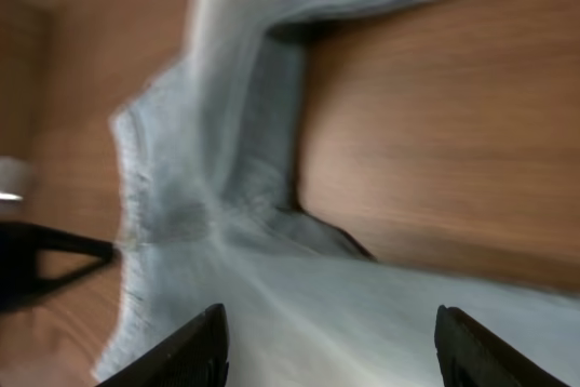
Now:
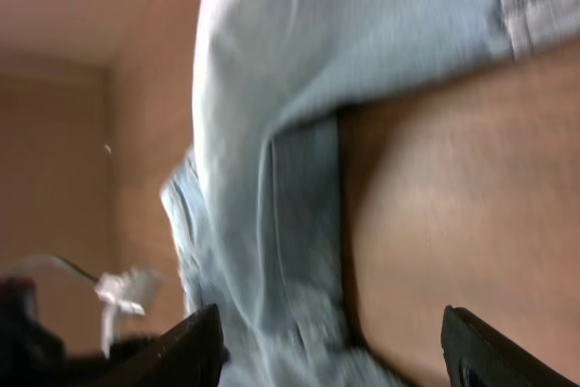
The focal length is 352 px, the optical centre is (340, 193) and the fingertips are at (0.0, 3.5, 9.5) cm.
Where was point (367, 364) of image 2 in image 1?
[307, 222]
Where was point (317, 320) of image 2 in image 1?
[268, 188]
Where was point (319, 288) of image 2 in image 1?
[273, 165]
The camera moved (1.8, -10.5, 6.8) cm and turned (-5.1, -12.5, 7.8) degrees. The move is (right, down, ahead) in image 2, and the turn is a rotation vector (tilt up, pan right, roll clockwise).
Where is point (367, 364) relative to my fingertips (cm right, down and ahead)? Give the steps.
Match in image 1: (307, 222)
Lens distortion: small
Without the rotation = (307, 222) rotated by (5.1, 12.5, -7.8) degrees = (386, 190)
Shift in y = 190 - 364 = -174 px
Pixels from centre = 190 - 193 = -3 px
Depth = (focal length * move down - pixels from centre * move ahead) / shift = (352 * (-10.5) - (-3) * 6.8) / (-174) = (-3696 - (-20.4)) / (-174) = -3675.6 / (-174) = 21.1 cm
Right of the camera: about 1.7 cm
Down from the camera: about 10.4 cm
Offset = (right, down, depth) - fingertips = (1.7, 10.4, 21.1) - (0.0, 3.5, 9.5) = (1.7, 6.9, 11.6) cm
Between the fingers? no
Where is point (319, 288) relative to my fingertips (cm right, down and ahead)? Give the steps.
Match in image 1: (273, 165)
Lens distortion: small
Without the rotation = (273, 165) rotated by (5.1, 12.5, -7.8) degrees = (345, 138)
Shift in y = 138 - 288 = -150 px
Pixels from centre = 138 - 193 = -55 px
Depth = (focal length * move down - pixels from centre * move ahead) / shift = (352 * (-10.5) - (-55) * 6.8) / (-150) = (-3696 - (-374)) / (-150) = -3322 / (-150) = 22.1 cm
Right of the camera = (x - centre x) * depth / focal length = (319 - 340) * 22.1 / 352 = -1.3 cm
Down from the camera = (y - centre y) * depth / focal length = (288 - 193) * 22.1 / 352 = 6.0 cm
Offset = (right, down, depth) - fingertips = (-1.3, 6.0, 22.1) - (0.0, 3.5, 9.5) = (-1.3, 2.5, 12.6) cm
Between the fingers? no
